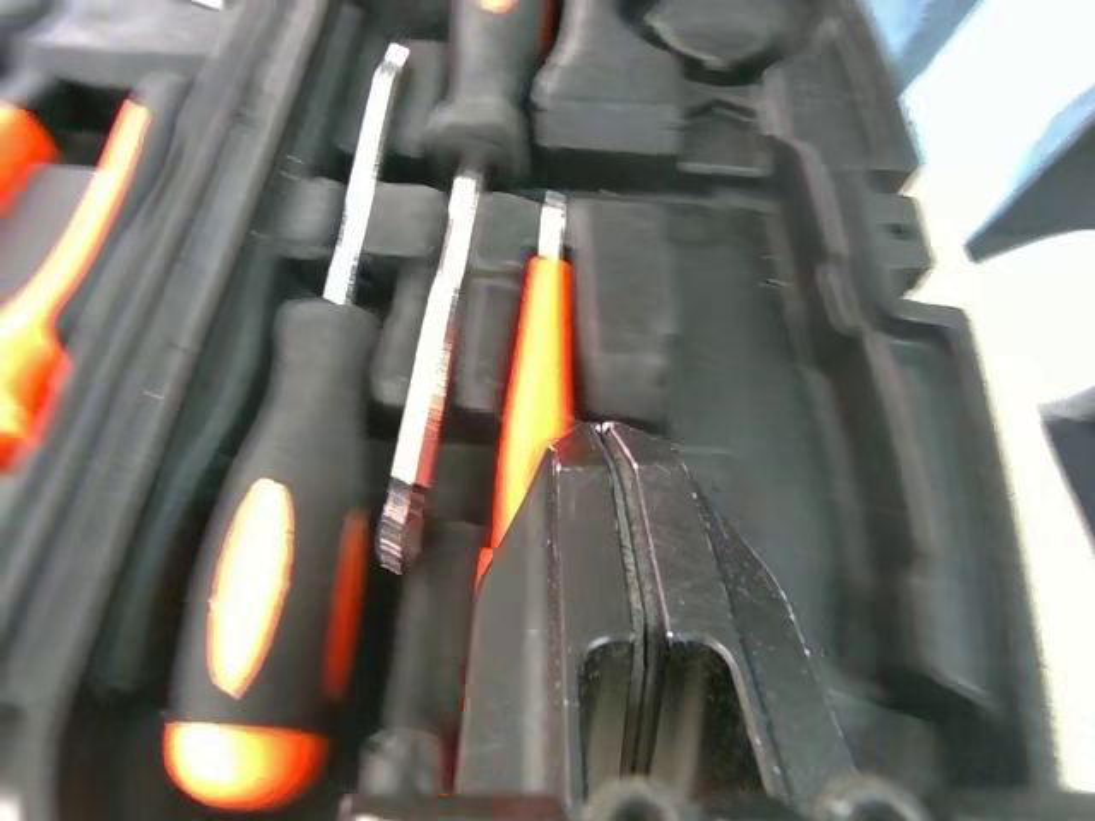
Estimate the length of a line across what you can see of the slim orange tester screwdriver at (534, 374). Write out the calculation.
Physical size ~ 1.2 cm
Endpoints: (510, 371), (574, 380)
Apparent size = sqrt((574 - 510)**2 + (380 - 371)**2) = 65 px
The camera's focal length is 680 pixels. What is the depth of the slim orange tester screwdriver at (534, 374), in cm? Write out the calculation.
Distance = focal length * physical size / apparent size = 680 * 1.2 / 65 = 12.6 cm
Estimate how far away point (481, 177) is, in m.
0.150
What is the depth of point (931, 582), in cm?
10.4
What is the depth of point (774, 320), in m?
0.146
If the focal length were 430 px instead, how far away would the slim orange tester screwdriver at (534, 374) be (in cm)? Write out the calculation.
Distance = focal length * physical size / apparent size = 430 * 1.2 / 65 = 7.9 cm
